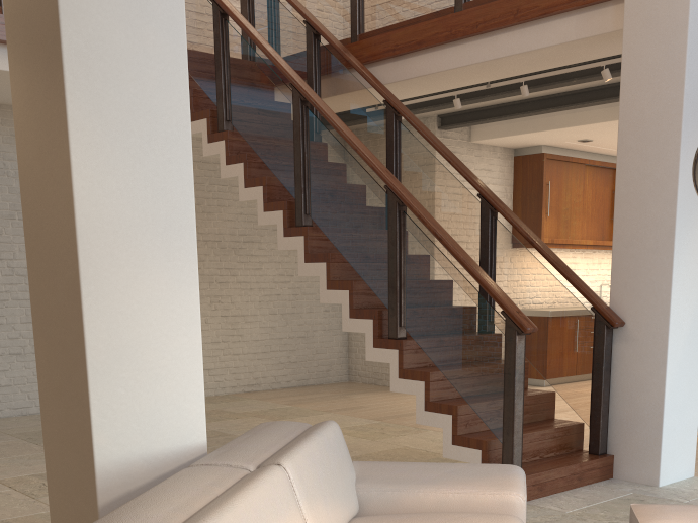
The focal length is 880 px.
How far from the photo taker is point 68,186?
10.1ft

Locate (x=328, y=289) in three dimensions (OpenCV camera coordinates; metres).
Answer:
(-0.15, 0.20, 6.42)

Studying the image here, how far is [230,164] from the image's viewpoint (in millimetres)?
7364

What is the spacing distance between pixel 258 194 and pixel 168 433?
401cm

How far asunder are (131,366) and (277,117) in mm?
4059

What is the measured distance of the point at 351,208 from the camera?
6.30 m

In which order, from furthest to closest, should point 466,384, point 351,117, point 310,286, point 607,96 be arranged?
point 310,286 → point 607,96 → point 351,117 → point 466,384

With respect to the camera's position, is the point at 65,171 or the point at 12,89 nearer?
the point at 65,171

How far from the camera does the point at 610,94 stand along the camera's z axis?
857 cm

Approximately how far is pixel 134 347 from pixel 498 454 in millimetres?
2852

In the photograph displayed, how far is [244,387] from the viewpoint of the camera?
33.9 feet

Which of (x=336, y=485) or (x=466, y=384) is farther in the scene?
(x=466, y=384)

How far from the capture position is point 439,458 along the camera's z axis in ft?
21.0

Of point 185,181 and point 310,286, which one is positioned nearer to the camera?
point 185,181

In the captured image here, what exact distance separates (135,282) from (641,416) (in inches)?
143

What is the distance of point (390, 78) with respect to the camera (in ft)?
25.3

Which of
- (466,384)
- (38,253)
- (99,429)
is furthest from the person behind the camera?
(466,384)

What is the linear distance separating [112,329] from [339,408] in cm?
609

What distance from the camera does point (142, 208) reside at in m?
3.20

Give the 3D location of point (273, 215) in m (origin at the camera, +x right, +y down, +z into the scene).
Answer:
(-0.56, -0.32, 6.92)

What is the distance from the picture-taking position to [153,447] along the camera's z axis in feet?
10.4

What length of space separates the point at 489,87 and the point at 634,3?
7.08 feet

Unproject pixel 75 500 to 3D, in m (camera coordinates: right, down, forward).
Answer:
(-1.00, 0.86, 3.17)
